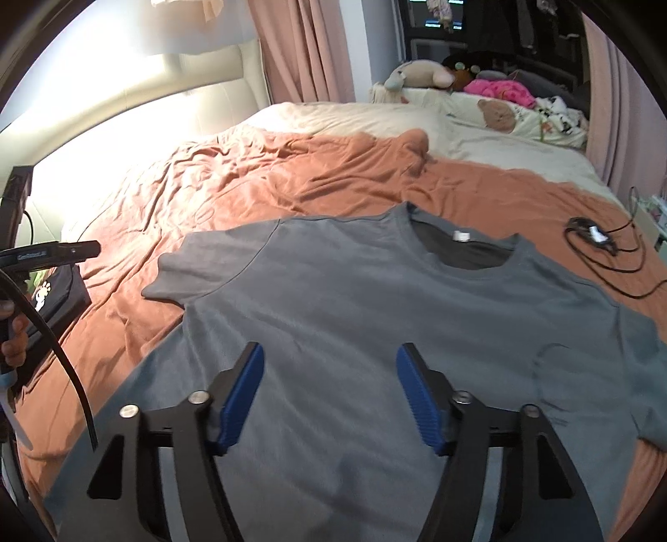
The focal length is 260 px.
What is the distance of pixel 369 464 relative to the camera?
0.172 metres

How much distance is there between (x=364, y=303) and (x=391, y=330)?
1.96 inches

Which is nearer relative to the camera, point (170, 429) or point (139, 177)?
point (170, 429)

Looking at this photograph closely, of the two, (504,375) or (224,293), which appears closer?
(504,375)

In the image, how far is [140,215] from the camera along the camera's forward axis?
53.7 cm

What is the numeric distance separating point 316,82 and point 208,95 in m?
0.605

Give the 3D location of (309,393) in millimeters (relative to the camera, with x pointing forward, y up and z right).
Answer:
(229, -104, -19)

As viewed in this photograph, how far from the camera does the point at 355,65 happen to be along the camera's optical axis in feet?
3.652

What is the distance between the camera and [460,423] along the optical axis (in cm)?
6.4

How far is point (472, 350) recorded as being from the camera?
9.67 inches

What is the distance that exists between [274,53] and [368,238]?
153.6 cm

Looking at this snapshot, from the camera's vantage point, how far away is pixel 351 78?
117.0 cm

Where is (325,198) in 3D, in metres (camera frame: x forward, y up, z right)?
(0.498, 0.155, -0.010)

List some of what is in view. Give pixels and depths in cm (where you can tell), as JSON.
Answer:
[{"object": "small white tag", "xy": [461, 237], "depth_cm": 36.8}, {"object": "gray T-shirt", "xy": [375, 317], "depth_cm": 29.5}, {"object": "plush toy", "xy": [421, 73], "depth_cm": 99.2}, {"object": "black cable", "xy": [605, 250]}, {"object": "bear-face pillow", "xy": [498, 115], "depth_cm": 93.5}]

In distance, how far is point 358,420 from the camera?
0.671ft

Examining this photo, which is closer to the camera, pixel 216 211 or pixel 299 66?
pixel 216 211

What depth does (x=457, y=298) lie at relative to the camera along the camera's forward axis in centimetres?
30.1

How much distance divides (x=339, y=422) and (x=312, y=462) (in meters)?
0.043
